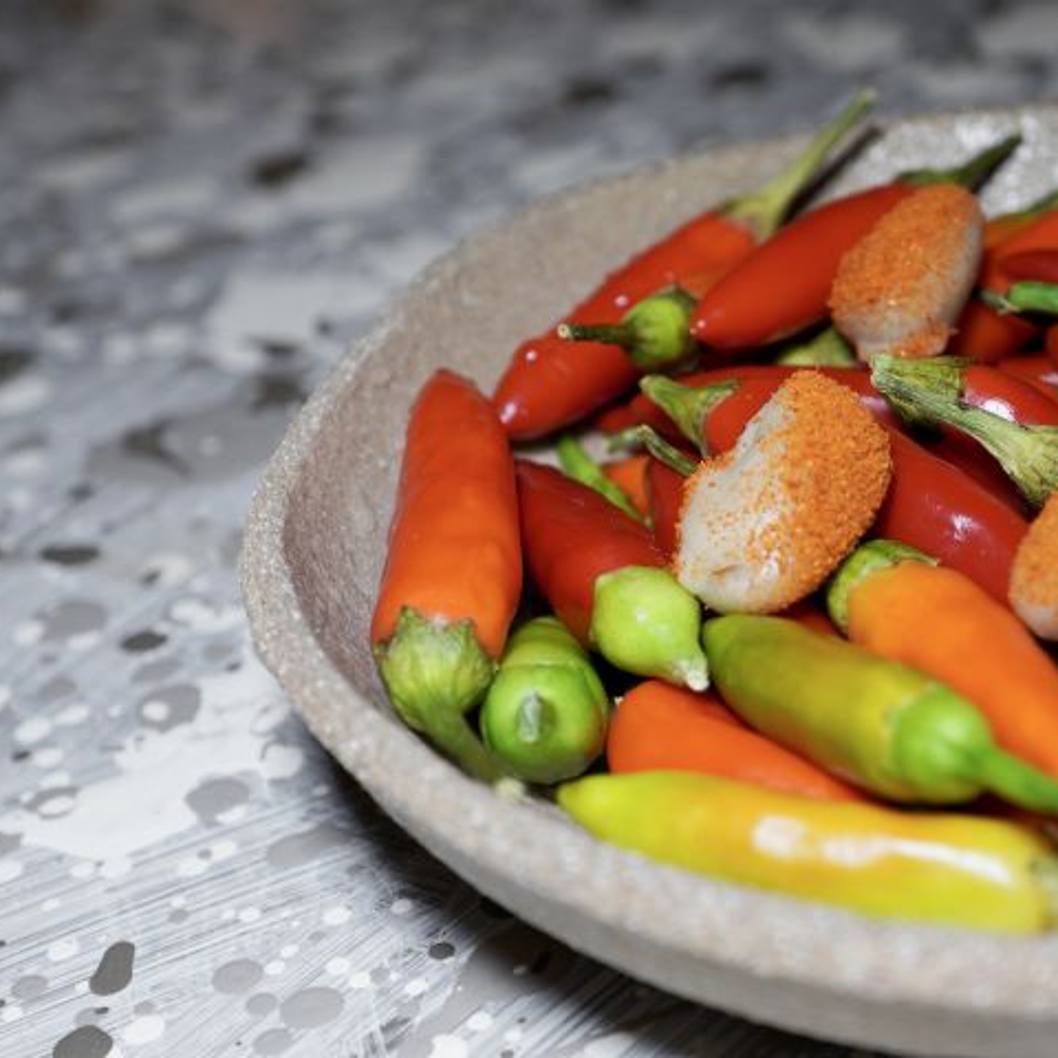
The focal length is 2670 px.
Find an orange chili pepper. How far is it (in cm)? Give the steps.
Position in the image: (450, 567)
Edges: (441, 748), (455, 373)
Span in pixels = sqrt((455 - 441)^2 + (748 - 373)^2) = 375 px
True span: about 3.9 cm
Depth = focal length * true span / span in pixels = 2670 * 3.9 / 375 = 27.8 cm
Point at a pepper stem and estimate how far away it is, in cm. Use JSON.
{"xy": [990, 430], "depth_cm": 27.5}
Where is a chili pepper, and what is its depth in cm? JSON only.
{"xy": [871, 856], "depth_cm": 23.8}
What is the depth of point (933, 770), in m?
0.240
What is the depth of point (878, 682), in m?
0.247
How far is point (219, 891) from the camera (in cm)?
30.0
